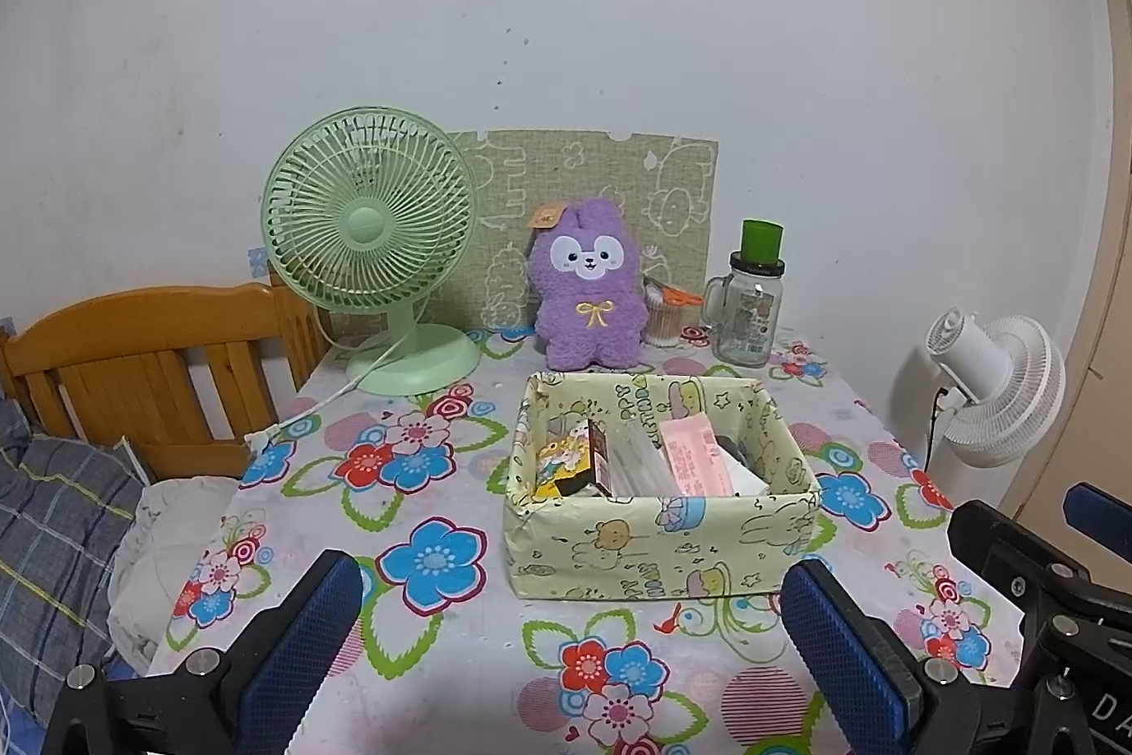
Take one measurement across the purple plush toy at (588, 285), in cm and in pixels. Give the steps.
Real size ≈ 13.1 cm
Edge pixels: (536, 292), (640, 279)
Apparent size = √((640 - 536)² + (292 - 279)²) = 105 px
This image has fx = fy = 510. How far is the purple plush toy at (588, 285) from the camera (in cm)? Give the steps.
Distance from the camera = focal length × real size / apparent size = 510 × 13.1 / 105 = 63.6 cm
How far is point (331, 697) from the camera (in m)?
0.256
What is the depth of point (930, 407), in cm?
88.1
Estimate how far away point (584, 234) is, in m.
0.607
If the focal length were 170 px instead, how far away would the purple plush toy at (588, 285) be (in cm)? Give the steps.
Distance from the camera = focal length × real size / apparent size = 170 × 13.1 / 105 = 21.2 cm
